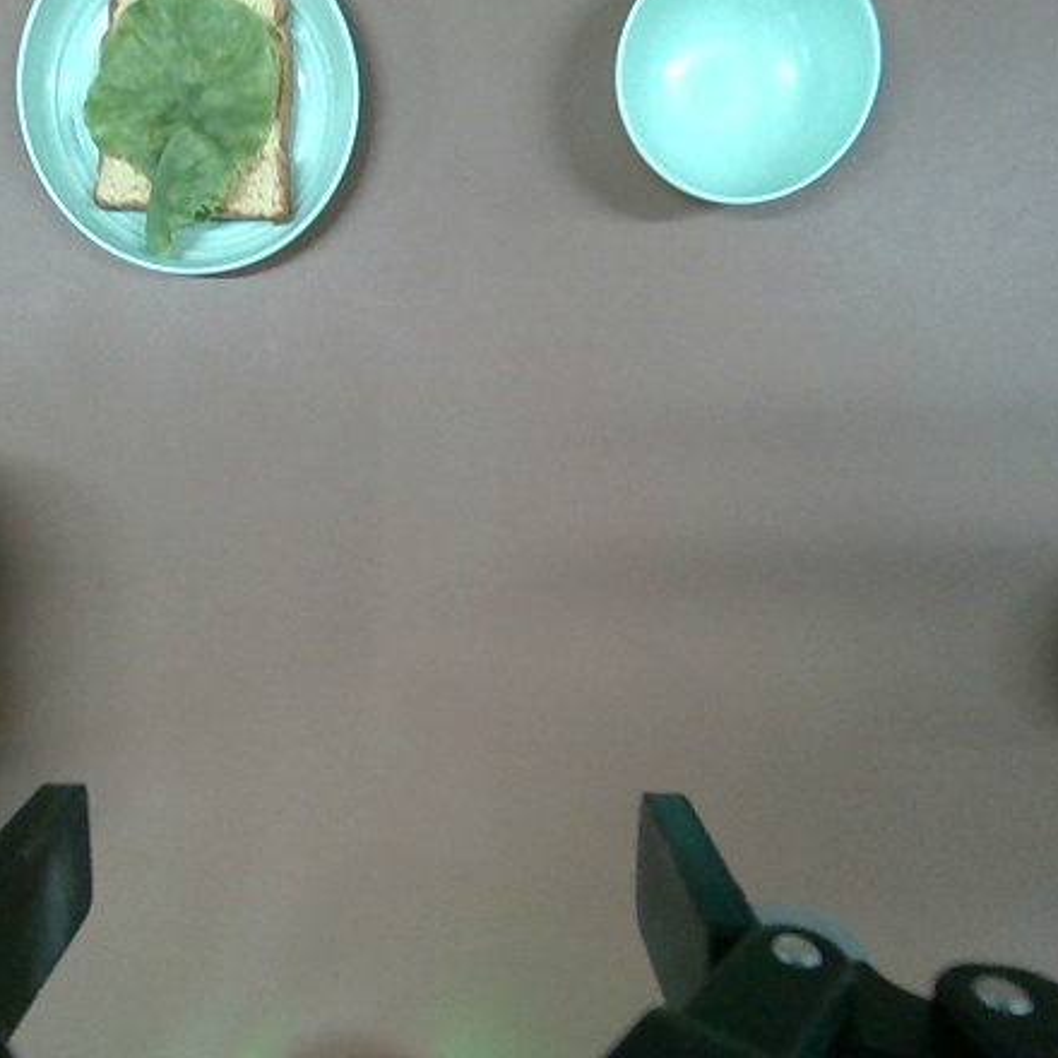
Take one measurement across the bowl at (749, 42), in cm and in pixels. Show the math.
True span ~ 13.5 cm
Edge pixels: (616, 66), (881, 66)
Span in pixels = 881 - 616 = 265 px
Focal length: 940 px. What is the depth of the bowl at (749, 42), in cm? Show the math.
Distance = focal length * true span / span in pixels = 940 * 13.5 / 265 = 47.9 cm
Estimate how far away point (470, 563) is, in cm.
59.7
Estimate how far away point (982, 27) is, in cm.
51.8
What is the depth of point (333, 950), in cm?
66.1
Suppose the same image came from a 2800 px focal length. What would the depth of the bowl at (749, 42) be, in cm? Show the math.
Distance = focal length * true span / span in pixels = 2800 * 13.5 / 265 = 142.6 cm
